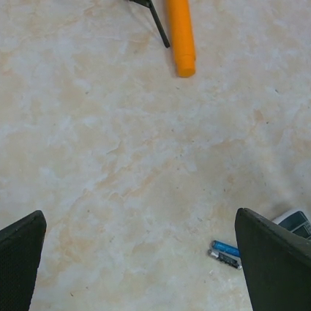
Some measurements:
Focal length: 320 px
The batteries at (x=227, y=250) is located 271 mm from the end effector's fingertips.
